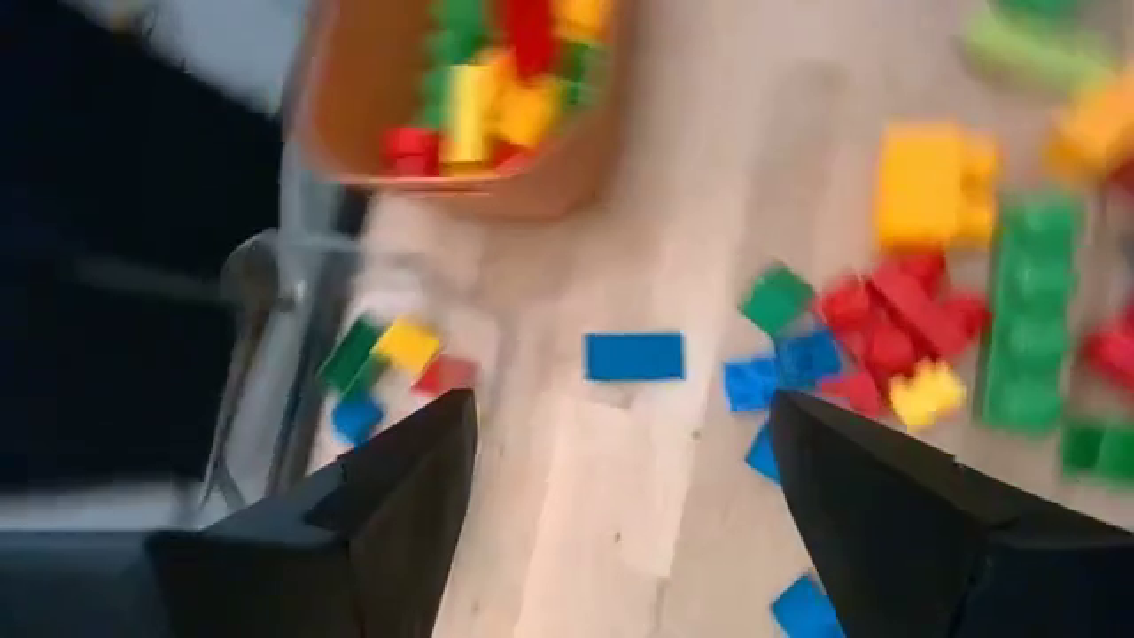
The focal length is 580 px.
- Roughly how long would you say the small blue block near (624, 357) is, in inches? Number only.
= 2.7
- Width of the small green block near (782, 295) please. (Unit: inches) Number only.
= 1.4
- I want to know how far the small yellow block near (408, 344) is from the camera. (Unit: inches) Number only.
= 17.1
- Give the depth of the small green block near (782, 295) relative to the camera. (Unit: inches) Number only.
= 14.2
